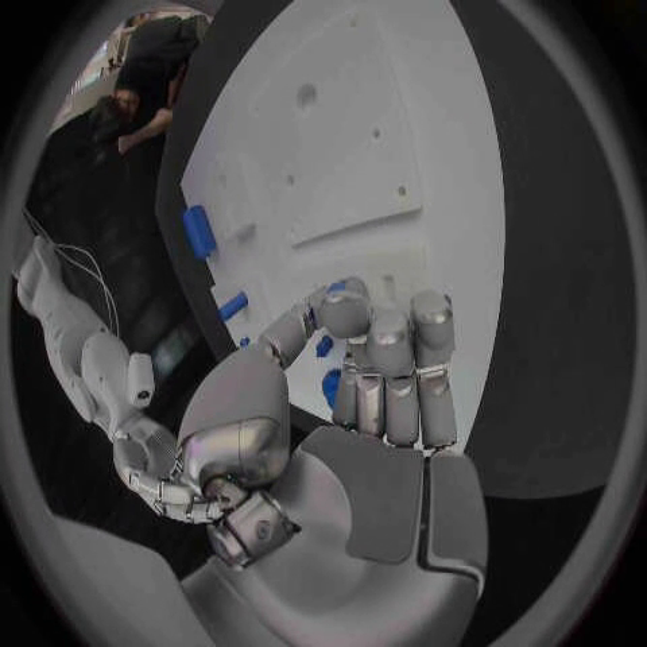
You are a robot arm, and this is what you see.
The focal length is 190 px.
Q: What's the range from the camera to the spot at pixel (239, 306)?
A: About 21.0 cm from the camera.
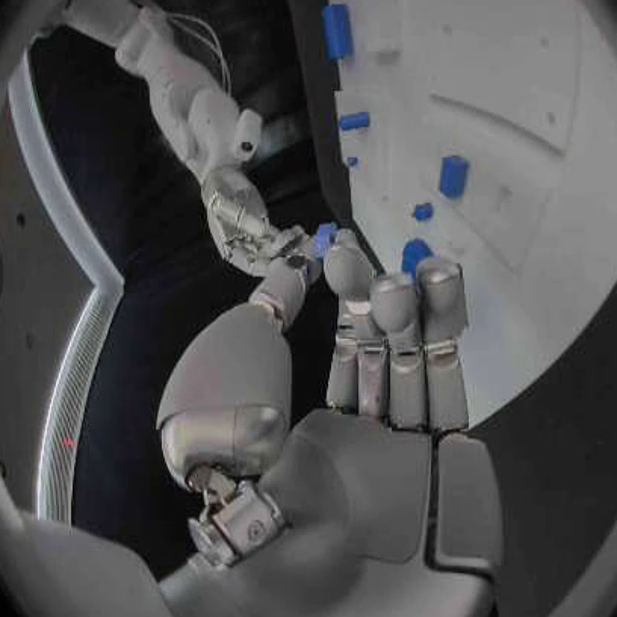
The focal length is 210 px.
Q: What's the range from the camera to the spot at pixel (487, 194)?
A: About 8.8 cm from the camera.
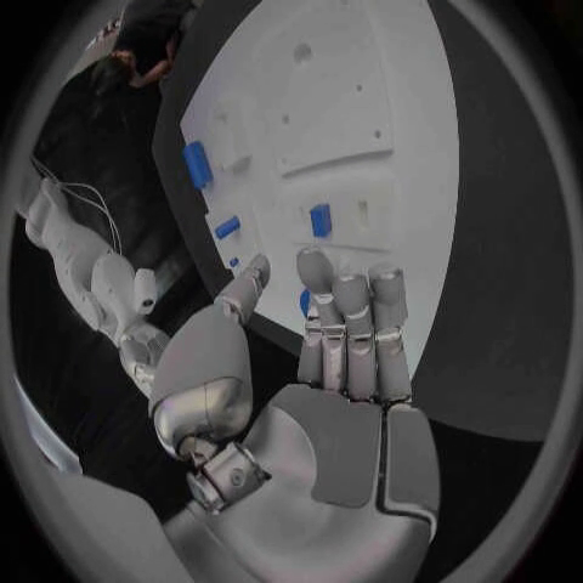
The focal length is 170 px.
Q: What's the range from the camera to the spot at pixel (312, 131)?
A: About 11.2 cm from the camera.
